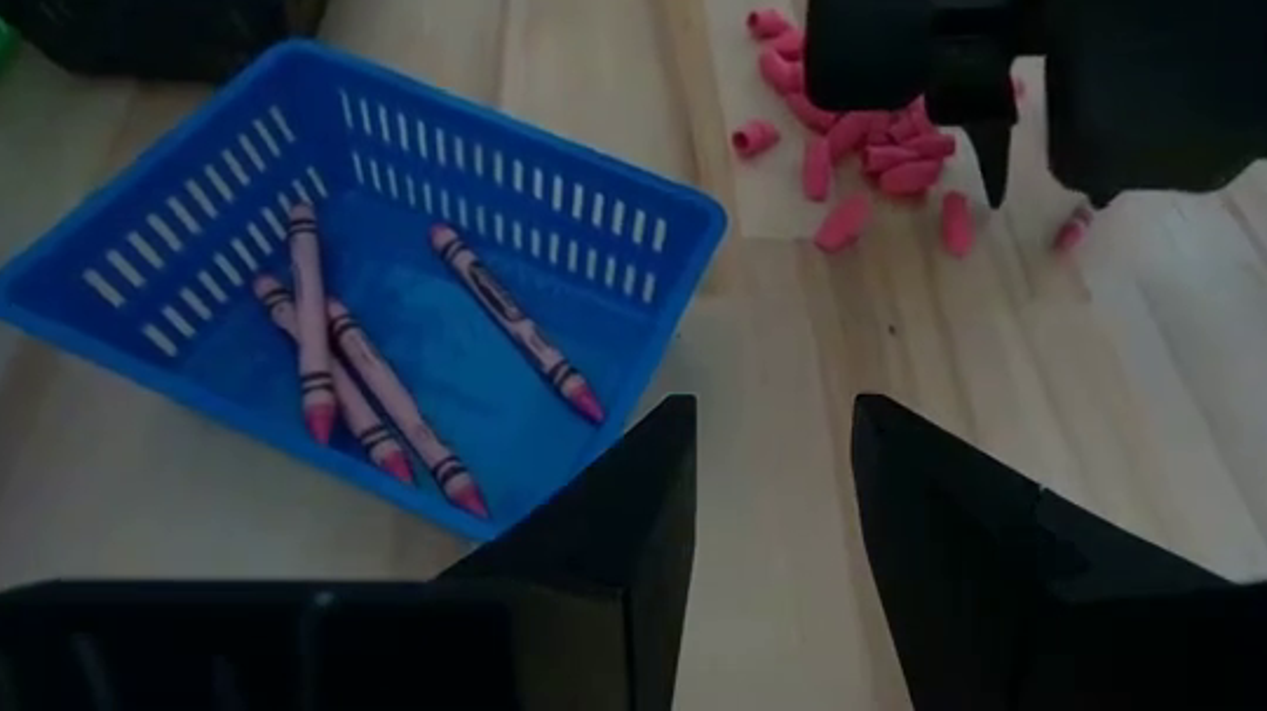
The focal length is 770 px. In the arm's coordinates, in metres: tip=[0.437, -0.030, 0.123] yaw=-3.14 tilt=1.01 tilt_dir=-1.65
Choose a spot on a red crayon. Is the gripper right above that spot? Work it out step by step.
Red crayon: at (446, 465)
Spot straight below the gripper: (683, 634)
Error right in the picture ≈ -0.070 m
Error up in the picture ≈ 0.039 m
Picture right, in the arm's axes = (cos(yaw), sin(yaw)) = (cos(-3.14), sin(-3.14)) = (-1.000, -0.002)
Picture up, in the arm's axes = (-sin(yaw), cos(yaw)) = (0.002, -1.000)
Move = error right × picture right + error up × picture up = -0.070 × (-1.000, -0.002) + 0.039 × (0.002, -1.000) = (0.070, -0.039) m
Target = tip + move = (0.437, -0.030) + (0.070, -0.039) = (0.507, -0.069) m
Length of the move = √(0.070² + (-0.039)²) = 0.080 m
Lined up (within 0.02 m)? 0.080 ≥ 0.02, so no
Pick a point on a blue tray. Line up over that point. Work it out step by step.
Blue tray: at (327, 132)
Spot straight below the gripper: (683, 634)
Error right in the picture ≈ -0.128 m
Error up in the picture ≈ 0.143 m
Picture right, in the arm's axes = (cos(yaw), sin(yaw)) = (cos(-3.14), sin(-3.14)) = (-1.000, -0.002)
Picture up, in the arm's axes = (-sin(yaw), cos(yaw)) = (0.002, -1.000)
Move = error right × picture right + error up × picture up = -0.128 × (-1.000, -0.002) + 0.143 × (0.002, -1.000) = (0.128, -0.143) m
Target = tip + move = (0.437, -0.030) + (0.128, -0.143) = (0.565, -0.173) m
Length of the move = √(0.128² + (-0.143)²) = 0.192 m
Lined up before moving (within 0.02 m)? 0.192 ≥ 0.02, so no
